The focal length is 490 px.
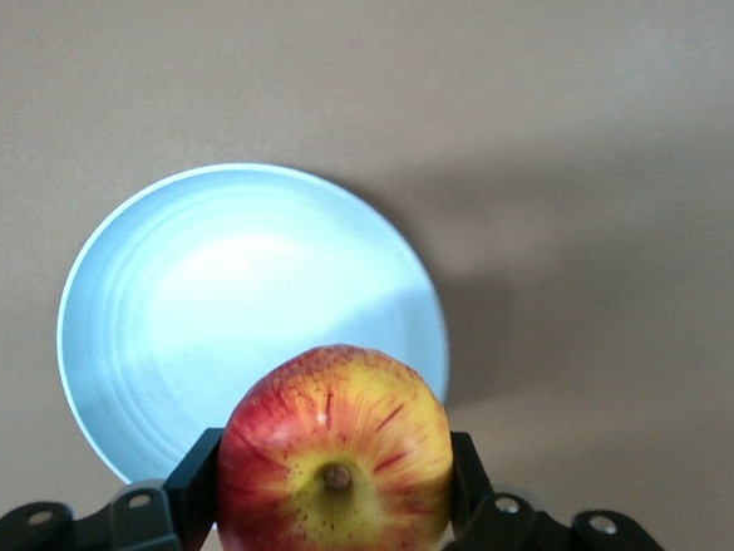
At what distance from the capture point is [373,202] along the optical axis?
256mm

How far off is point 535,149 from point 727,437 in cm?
20.2

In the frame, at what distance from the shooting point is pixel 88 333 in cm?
25.2

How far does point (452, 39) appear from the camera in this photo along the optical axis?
9.50 inches

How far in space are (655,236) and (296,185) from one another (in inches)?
7.49

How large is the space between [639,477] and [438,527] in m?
0.219

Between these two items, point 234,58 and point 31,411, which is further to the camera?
point 31,411

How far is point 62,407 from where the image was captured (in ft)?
0.919

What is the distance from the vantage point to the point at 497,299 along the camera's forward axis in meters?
0.265

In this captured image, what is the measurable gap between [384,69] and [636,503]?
287 mm

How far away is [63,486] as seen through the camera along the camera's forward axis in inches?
11.41

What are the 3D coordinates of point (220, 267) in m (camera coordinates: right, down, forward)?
(-0.078, -0.004, 0.259)

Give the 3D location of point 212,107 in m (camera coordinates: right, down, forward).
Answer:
(-0.079, -0.086, 0.249)

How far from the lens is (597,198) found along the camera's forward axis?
10.01 inches

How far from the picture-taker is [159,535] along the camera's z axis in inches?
3.70

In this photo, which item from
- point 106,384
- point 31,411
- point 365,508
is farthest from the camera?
point 31,411

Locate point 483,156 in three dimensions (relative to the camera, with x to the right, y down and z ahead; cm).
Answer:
(6.0, -6.1, 25.1)

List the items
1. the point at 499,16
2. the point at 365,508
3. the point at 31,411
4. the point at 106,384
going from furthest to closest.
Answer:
1. the point at 31,411
2. the point at 106,384
3. the point at 499,16
4. the point at 365,508

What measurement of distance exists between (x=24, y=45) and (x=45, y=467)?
0.772ft

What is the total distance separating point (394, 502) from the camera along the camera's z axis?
12.2cm

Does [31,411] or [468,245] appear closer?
[468,245]

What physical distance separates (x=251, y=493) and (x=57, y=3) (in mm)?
255

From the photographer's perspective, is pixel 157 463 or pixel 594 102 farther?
pixel 157 463
